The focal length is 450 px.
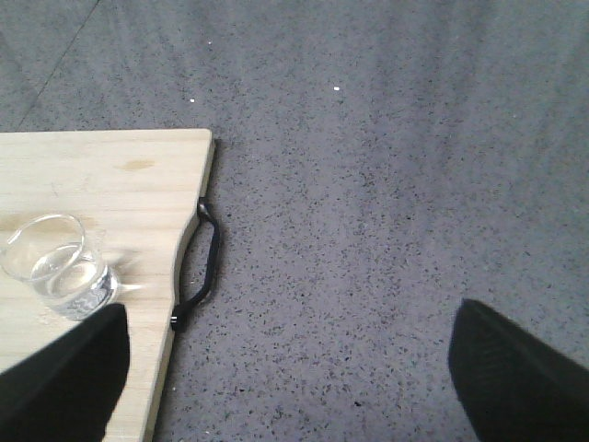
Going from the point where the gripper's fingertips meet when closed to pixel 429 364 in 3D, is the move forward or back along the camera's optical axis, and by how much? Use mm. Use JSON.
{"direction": "forward", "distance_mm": 174}

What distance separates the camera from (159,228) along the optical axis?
1.151ft

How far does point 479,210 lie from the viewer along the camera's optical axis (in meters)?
0.364

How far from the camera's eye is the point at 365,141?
0.423m

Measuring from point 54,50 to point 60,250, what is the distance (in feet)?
1.135

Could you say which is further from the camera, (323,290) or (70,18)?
(70,18)

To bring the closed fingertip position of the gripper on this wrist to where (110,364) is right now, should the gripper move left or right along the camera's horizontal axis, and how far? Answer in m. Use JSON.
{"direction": "left", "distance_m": 0.038}

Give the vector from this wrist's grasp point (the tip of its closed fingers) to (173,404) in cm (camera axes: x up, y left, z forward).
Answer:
(-8.9, 7.9, 16.8)

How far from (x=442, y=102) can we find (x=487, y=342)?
39.4 centimetres

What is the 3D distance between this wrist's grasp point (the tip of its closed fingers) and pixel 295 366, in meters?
0.191

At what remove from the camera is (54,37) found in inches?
22.58

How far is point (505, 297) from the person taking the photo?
316mm

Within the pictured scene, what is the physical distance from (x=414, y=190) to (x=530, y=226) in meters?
0.092

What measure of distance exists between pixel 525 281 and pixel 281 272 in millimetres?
176

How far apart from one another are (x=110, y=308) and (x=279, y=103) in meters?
0.385

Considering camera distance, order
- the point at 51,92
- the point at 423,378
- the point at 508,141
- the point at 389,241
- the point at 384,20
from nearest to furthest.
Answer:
the point at 423,378 → the point at 389,241 → the point at 508,141 → the point at 51,92 → the point at 384,20

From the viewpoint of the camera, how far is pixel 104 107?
47.8 centimetres

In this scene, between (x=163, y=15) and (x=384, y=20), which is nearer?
(x=384, y=20)

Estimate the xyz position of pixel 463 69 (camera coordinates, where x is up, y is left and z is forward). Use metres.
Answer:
(0.151, -0.175, 0.482)

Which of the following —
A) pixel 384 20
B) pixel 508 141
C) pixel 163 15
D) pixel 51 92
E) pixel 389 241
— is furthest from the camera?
pixel 163 15

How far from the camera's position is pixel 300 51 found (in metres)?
0.524

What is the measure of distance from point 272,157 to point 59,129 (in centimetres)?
22.5

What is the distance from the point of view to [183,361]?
0.302m

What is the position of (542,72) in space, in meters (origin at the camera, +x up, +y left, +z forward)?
(0.144, -0.253, 0.470)

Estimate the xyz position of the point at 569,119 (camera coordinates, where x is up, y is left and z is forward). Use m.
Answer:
(0.086, -0.253, 0.424)

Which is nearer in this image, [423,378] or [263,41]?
[423,378]

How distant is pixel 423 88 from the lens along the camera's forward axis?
1.529 ft
